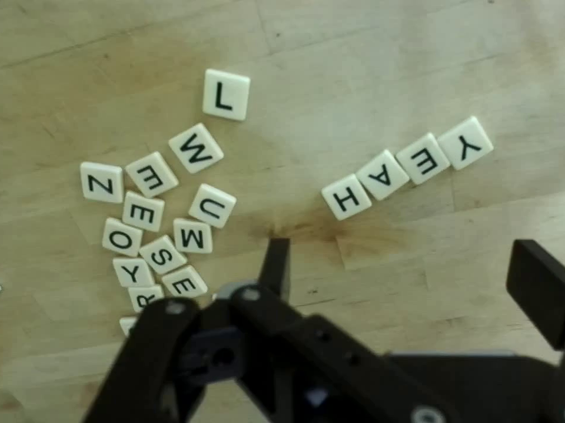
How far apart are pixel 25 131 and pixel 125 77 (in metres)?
0.06

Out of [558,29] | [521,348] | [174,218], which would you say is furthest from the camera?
[521,348]

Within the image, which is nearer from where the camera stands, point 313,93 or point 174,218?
point 313,93

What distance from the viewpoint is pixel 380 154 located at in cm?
19.8

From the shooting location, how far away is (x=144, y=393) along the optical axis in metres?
0.08

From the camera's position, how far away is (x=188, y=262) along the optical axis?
240 mm

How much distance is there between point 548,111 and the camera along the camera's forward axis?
0.18 m

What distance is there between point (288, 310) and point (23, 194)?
18.2 centimetres

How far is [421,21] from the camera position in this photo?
0.17 m

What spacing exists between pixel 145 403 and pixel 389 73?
153 mm

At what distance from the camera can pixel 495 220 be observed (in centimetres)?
20.8

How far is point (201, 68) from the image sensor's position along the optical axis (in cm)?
18.8

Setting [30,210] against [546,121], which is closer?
[546,121]

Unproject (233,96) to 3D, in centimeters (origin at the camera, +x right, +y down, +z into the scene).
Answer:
(-2.1, -5.0, 18.8)

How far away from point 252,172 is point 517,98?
12.3cm

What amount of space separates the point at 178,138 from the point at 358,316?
140 mm

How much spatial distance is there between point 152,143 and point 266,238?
0.07 m

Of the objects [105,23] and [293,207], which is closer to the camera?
[105,23]

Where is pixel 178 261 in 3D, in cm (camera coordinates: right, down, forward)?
(-5.5, 2.7, 23.6)

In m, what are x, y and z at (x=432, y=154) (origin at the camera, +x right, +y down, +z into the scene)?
(0.069, -0.026, 0.194)

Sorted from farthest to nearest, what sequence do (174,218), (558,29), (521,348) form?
1. (521,348)
2. (174,218)
3. (558,29)

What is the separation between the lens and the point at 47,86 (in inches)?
7.86

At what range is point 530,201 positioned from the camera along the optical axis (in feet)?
0.66
